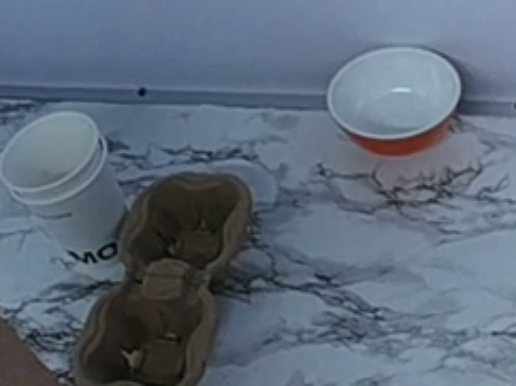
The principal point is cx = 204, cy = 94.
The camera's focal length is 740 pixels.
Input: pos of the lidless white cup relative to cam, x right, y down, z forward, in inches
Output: -4.2, 2.8, 21.7
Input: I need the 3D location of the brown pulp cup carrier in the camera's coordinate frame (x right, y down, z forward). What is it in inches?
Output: -1.2, 5.6, 21.6
